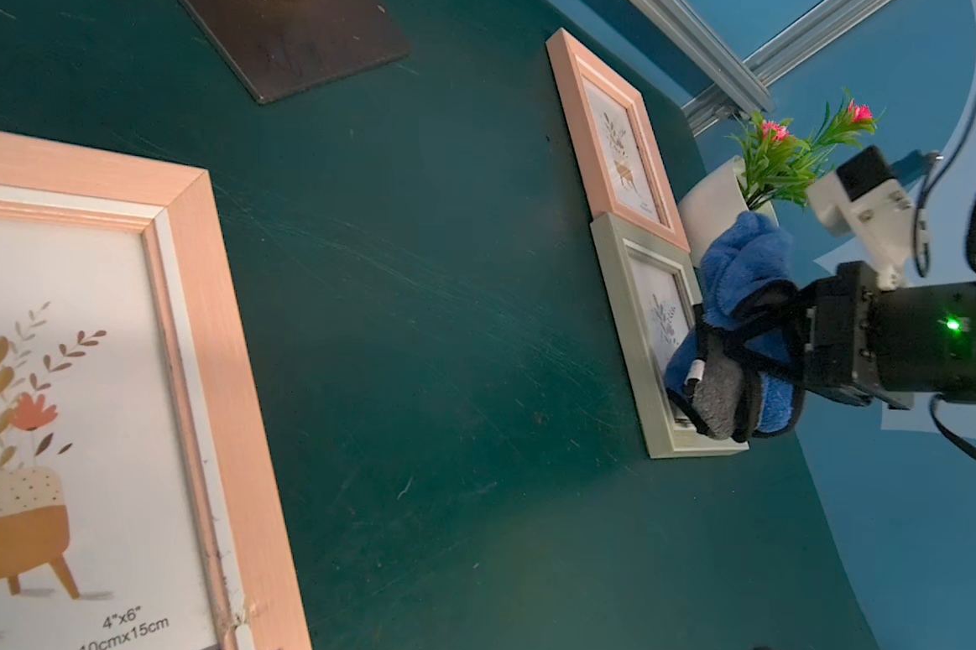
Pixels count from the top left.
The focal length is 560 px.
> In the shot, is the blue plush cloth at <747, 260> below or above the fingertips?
above
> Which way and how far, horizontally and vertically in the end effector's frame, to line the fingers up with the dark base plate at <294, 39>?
left by 117 millimeters, then up by 76 millimeters
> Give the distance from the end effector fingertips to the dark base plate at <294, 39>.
295 millimeters
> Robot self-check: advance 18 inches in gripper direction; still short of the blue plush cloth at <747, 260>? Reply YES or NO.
NO
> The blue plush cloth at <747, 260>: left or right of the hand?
right
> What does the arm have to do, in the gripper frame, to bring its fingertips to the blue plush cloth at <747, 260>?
right by 151 millimeters, then down by 50 millimeters, then forward by 286 millimeters
